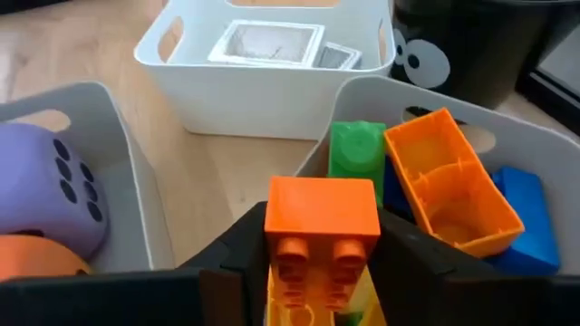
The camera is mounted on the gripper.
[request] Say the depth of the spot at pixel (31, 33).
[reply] 15.8 in
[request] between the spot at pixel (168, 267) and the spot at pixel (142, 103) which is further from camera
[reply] the spot at pixel (142, 103)
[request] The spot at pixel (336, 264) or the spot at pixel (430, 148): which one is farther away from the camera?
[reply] the spot at pixel (430, 148)
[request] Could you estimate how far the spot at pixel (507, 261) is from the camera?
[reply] 5.3 in
